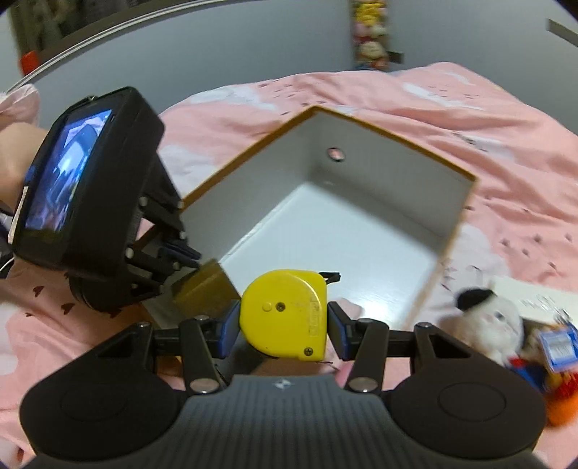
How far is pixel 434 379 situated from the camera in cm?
5.4

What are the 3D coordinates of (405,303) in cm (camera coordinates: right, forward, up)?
(13.7, 28.1, -6.6)

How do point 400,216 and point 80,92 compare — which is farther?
point 80,92

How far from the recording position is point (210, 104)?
0.420 metres

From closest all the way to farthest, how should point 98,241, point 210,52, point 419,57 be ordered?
point 98,241 → point 210,52 → point 419,57

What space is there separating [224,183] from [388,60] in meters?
2.174

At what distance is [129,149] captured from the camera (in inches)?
3.79

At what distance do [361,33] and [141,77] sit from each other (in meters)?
1.577

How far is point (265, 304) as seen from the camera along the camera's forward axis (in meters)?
0.134

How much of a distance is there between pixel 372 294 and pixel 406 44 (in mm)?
2102

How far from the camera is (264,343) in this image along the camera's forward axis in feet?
0.417

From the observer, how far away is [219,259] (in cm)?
33.1

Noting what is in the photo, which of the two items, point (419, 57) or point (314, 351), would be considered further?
point (419, 57)

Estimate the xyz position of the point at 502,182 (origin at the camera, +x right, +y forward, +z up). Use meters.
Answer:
(0.373, 0.342, 0.108)

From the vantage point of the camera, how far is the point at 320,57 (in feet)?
5.134

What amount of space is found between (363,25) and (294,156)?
193.7 cm

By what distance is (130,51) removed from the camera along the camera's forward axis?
83.9 cm

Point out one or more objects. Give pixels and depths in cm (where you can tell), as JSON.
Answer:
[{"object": "yellow tape measure", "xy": [285, 313], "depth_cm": 13.1}, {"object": "white box", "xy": [461, 201]}]
